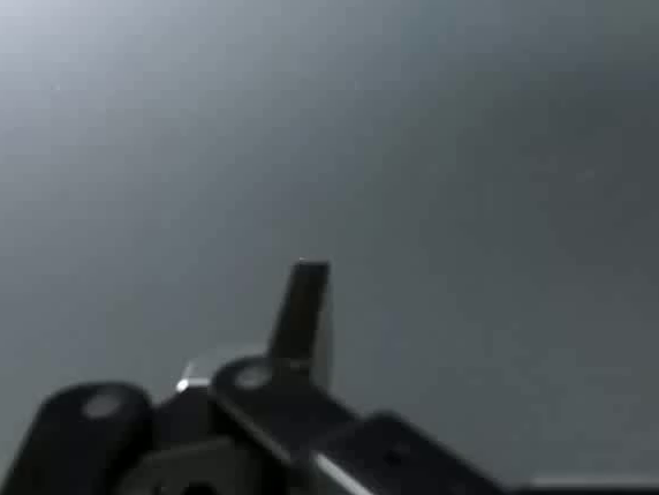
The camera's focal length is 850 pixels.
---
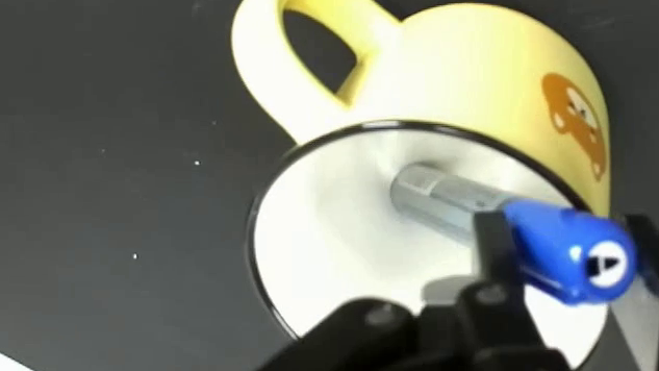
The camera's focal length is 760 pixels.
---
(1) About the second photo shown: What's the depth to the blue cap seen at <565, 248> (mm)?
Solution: It's 142 mm away.
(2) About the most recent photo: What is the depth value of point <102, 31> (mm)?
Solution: Close to 290 mm.
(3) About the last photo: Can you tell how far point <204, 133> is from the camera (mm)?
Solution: Its depth is about 305 mm.
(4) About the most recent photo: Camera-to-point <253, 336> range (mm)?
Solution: Point <253, 336> sits about 372 mm away.
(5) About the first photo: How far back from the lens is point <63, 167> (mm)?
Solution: Around 534 mm.
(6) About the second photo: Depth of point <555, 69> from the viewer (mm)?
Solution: Approximately 209 mm.
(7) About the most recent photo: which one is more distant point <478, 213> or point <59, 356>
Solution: That would be point <59, 356>.
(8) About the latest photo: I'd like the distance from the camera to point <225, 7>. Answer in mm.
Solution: It's about 267 mm away.
